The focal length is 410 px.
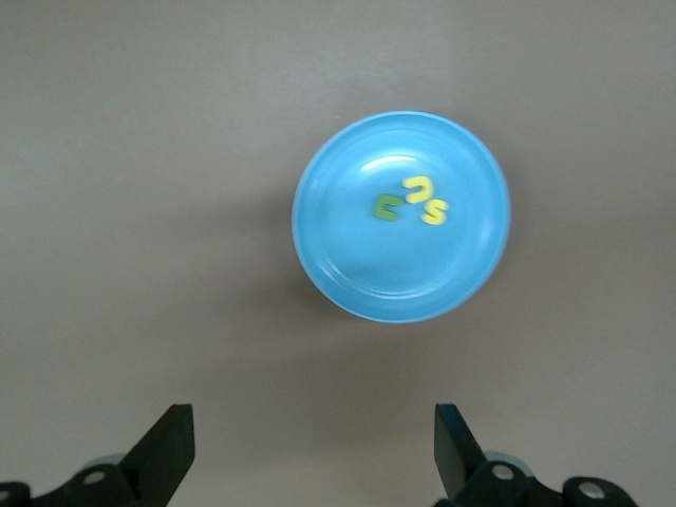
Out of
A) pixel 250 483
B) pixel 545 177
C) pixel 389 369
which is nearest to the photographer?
pixel 545 177

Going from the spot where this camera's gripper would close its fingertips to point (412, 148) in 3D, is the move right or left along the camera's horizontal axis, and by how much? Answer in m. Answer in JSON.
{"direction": "right", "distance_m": 0.075}

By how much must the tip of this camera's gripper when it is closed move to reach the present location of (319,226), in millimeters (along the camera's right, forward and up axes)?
(-10, 221, 92)

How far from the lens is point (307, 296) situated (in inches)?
16.33

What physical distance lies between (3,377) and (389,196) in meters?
0.444

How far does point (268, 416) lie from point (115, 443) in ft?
0.579

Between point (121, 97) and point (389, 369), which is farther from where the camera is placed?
point (389, 369)

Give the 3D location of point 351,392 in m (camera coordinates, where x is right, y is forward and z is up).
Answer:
(0.011, 0.447, -0.147)

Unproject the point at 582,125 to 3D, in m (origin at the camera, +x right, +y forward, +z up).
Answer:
(0.224, 0.377, 0.123)

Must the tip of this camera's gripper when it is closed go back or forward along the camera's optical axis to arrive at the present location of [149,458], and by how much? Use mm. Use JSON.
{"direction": "back", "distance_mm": 49}

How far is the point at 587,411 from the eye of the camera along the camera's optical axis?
1.520ft

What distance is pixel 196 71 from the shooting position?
0.355m

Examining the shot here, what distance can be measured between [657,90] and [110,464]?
48.4 centimetres

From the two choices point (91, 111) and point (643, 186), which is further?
point (643, 186)

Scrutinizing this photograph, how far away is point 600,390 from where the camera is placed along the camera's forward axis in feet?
1.496

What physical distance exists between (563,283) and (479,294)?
0.089 m

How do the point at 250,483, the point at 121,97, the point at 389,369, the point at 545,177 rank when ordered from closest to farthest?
the point at 121,97, the point at 545,177, the point at 389,369, the point at 250,483

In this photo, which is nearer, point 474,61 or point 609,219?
point 474,61

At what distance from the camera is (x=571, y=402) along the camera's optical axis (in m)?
0.460

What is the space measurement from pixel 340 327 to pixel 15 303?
1.079ft

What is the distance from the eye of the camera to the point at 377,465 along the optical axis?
0.474 meters

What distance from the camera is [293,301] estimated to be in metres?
0.416

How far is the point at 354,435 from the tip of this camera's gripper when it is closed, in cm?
33.0

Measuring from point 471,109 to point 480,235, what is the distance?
0.116 meters

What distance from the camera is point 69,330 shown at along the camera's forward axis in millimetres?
418

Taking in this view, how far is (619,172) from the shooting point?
390 mm

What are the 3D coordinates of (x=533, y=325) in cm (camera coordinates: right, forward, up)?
(20.4, 43.2, -7.2)
